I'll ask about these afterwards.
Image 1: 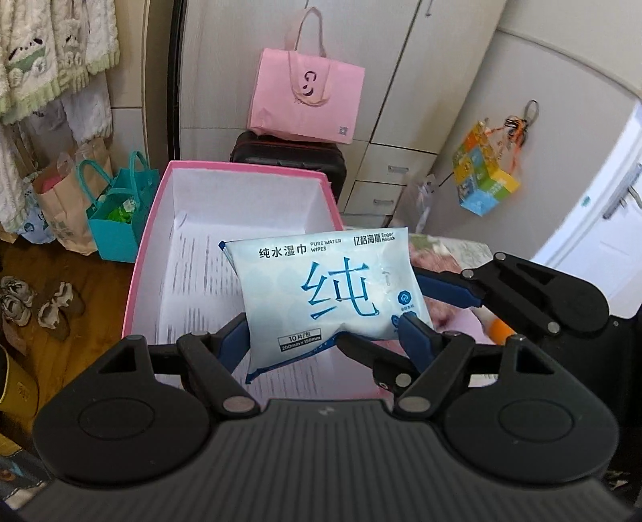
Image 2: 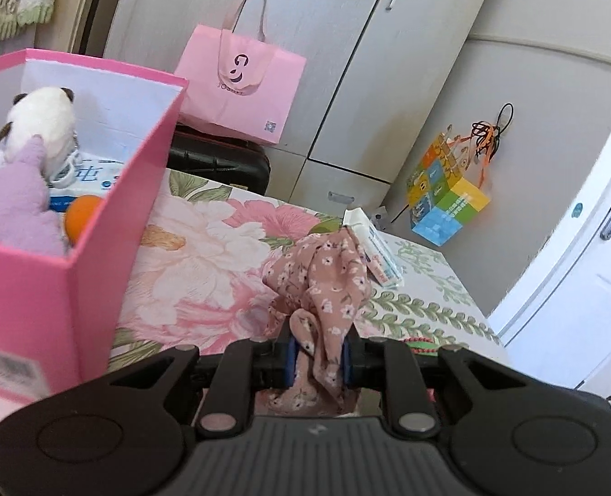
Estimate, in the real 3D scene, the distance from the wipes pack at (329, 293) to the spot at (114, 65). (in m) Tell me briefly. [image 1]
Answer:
Looks like 0.998 m.
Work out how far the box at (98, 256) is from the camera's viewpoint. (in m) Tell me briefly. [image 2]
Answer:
Maybe 0.104 m.
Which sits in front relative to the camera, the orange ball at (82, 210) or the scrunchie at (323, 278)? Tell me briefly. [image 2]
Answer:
It's the scrunchie.
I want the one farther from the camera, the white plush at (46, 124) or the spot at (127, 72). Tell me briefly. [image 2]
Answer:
The more distant is the spot at (127, 72).
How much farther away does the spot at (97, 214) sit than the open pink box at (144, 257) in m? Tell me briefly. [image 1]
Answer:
Something like 0.497 m.
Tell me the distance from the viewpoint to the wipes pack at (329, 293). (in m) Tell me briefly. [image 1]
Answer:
0.160 m or so.
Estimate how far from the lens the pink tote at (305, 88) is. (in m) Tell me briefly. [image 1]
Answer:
Estimated at 0.788 m.
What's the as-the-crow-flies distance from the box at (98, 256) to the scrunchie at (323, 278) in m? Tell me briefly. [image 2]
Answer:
Approximately 0.090 m.
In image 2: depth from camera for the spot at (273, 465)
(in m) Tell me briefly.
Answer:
Around 0.050 m.
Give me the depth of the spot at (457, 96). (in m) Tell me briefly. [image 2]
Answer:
Approximately 0.961 m.
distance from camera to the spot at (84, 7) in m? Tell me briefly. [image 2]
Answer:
0.677 m, roughly.
